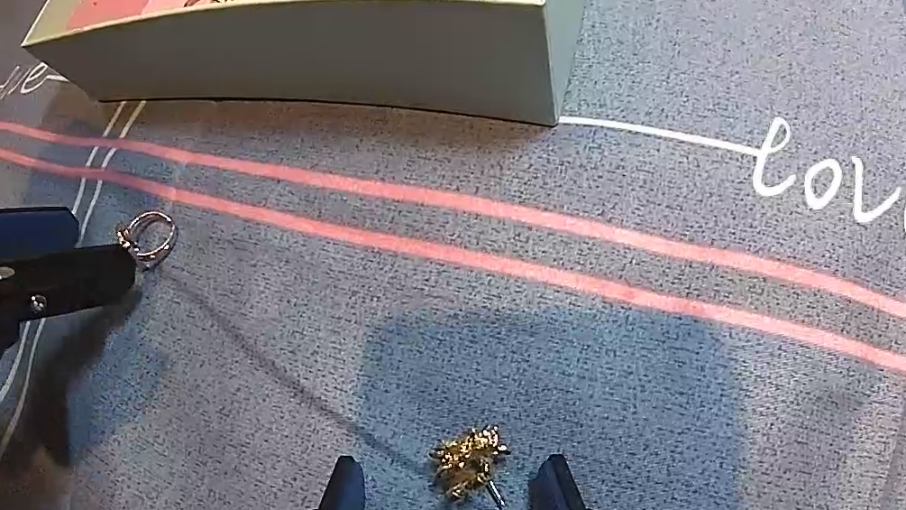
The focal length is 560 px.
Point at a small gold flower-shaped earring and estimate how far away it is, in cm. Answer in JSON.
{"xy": [470, 458], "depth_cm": 12.9}
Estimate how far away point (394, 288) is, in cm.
14.4
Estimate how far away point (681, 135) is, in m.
0.132
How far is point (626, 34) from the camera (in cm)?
14.3
